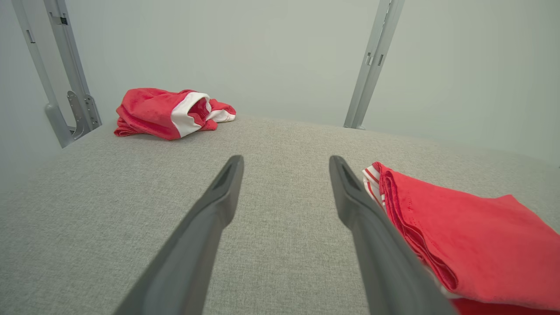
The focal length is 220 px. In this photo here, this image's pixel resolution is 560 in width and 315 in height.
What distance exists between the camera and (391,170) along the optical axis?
25.3 cm

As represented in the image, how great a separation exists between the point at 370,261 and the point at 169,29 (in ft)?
2.406

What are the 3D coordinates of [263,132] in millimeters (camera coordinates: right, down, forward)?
(-29, -33, 390)

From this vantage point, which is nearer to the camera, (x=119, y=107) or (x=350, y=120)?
(x=119, y=107)

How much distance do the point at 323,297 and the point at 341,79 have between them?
0.600 metres

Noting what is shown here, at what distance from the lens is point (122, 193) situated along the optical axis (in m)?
0.235

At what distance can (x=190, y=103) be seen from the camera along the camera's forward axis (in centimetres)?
31.1

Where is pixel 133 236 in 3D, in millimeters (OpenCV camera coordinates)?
(-137, 81, 197)

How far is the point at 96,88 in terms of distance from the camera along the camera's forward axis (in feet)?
2.283

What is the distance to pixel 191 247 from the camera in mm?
65

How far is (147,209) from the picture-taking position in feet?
0.725

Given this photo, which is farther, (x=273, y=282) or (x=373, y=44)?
(x=373, y=44)

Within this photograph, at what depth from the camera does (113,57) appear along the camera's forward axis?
640mm

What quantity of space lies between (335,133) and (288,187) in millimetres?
197

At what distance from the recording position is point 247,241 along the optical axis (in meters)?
0.206

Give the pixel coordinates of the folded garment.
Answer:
[463, 245]

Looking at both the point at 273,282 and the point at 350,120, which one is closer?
the point at 273,282

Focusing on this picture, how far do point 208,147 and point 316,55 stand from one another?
449mm
